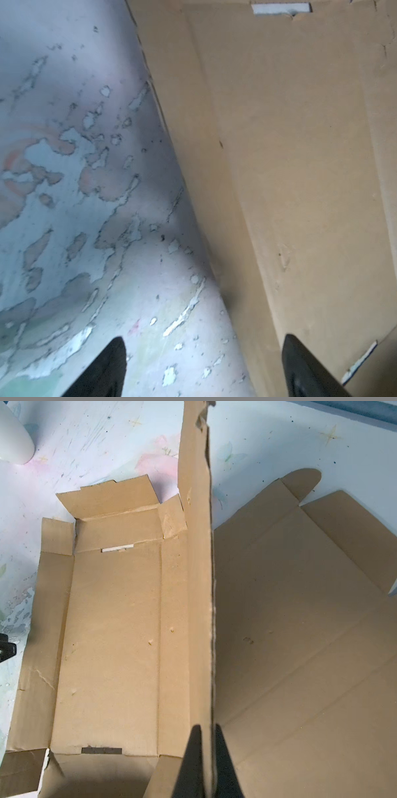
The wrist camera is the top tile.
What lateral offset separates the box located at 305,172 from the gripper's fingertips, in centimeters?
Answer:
right 7.5
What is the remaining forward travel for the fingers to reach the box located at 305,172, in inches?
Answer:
3.6
